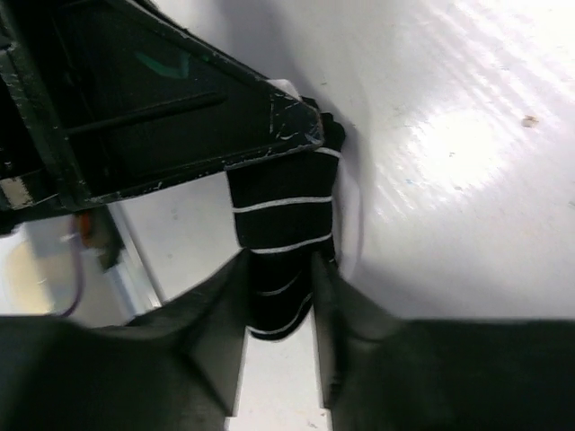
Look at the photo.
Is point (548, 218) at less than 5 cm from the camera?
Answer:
Nope
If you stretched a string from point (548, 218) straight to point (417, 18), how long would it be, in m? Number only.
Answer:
0.072
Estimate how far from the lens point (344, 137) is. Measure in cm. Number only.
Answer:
13.8
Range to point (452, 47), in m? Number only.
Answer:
0.106
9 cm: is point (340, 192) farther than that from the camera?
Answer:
Yep
